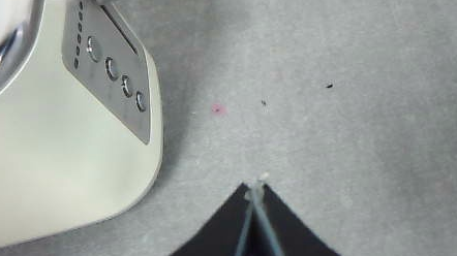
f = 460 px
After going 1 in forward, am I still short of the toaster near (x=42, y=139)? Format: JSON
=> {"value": true}
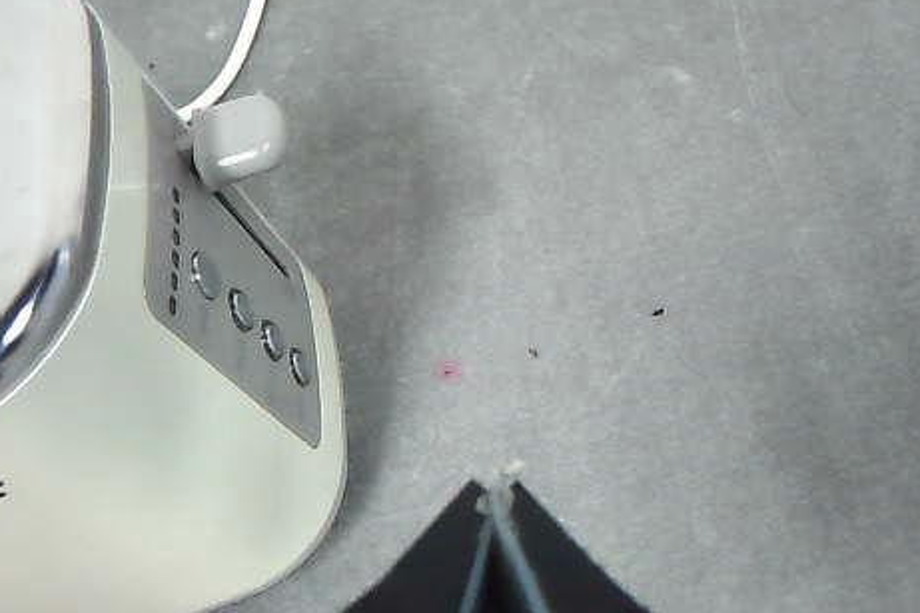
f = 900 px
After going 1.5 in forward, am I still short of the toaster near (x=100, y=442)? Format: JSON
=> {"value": true}
